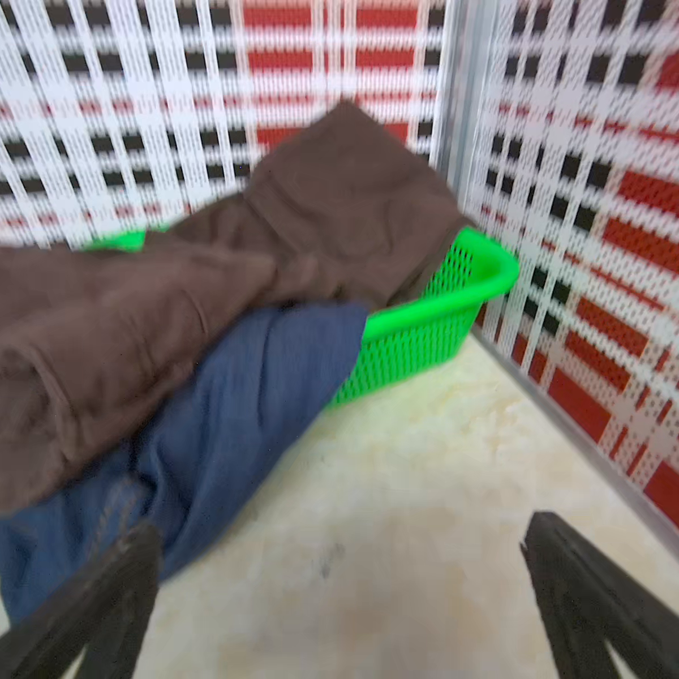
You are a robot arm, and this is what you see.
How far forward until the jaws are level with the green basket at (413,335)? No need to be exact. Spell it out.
eight inches
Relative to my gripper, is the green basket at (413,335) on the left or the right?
right
